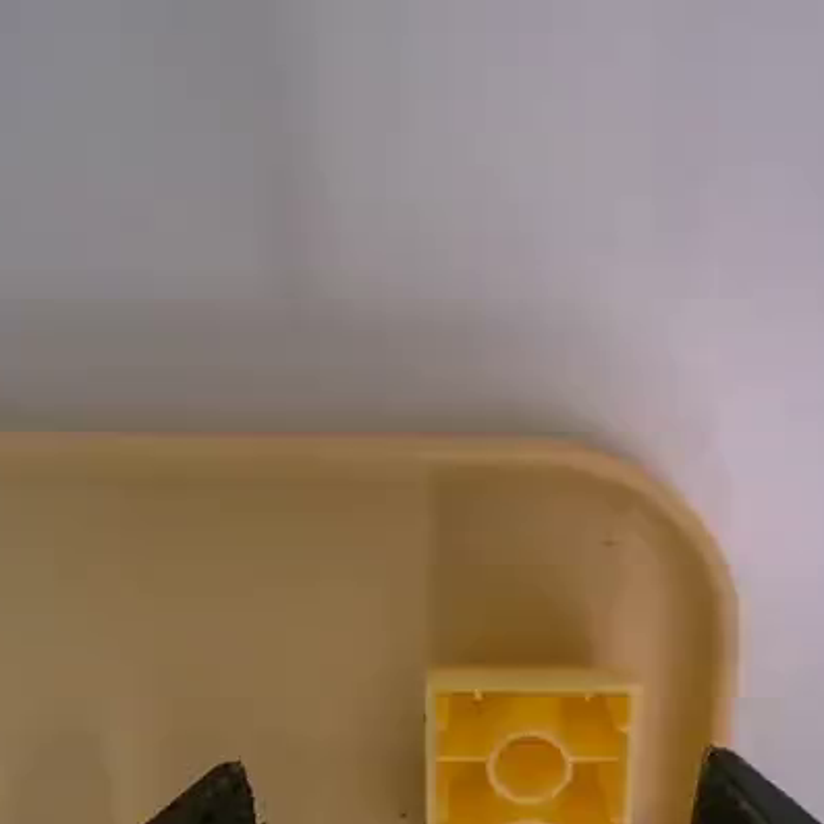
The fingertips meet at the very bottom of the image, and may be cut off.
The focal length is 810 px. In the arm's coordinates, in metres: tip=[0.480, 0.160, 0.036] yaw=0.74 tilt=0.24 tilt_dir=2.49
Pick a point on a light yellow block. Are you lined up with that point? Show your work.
Light yellow block: at (528, 746)
Where the gripper would land: (484, 669)
Offset right in the picture ≈ 0.007 m
Offset up in the picture ≈ -0.013 m
Picture right, in the arm's axes = (cos(yaw), sin(yaw)) = (cos(0.74), sin(0.74)) = (0.738, 0.674)
Picture up, in the arm's axes = (-sin(yaw), cos(yaw)) = (-0.674, 0.738)
Move = offset right × picture right + offset up × picture up = 0.007 × (0.738, 0.674) + (-0.013) × (-0.674, 0.738) = (0.014, -0.005) m
Goal = tip + move = (0.480, 0.160) + (0.014, -0.005) = (0.494, 0.155) m
Length of the move = √(0.014² + (-0.005)²) = 0.015 m
Lined up (within 0.02 m)? 0.015 < 0.02, so yes
